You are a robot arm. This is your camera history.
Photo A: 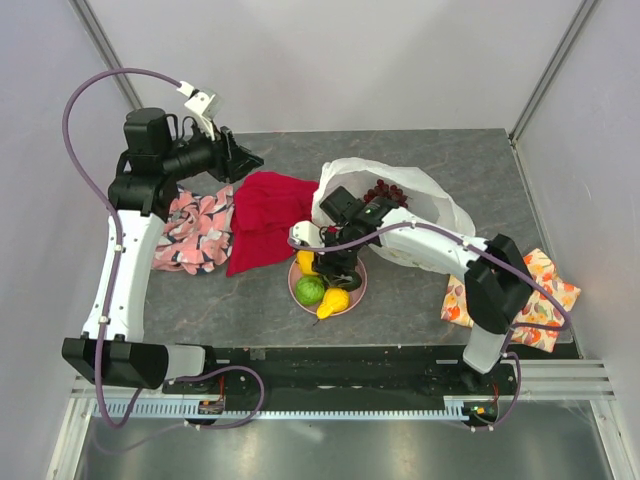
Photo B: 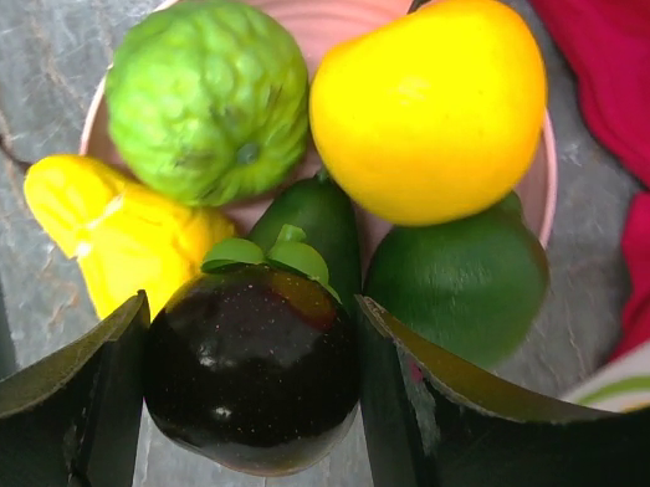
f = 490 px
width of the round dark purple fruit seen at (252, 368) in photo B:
5.8 centimetres
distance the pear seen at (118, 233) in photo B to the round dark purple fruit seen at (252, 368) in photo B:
8.9 centimetres
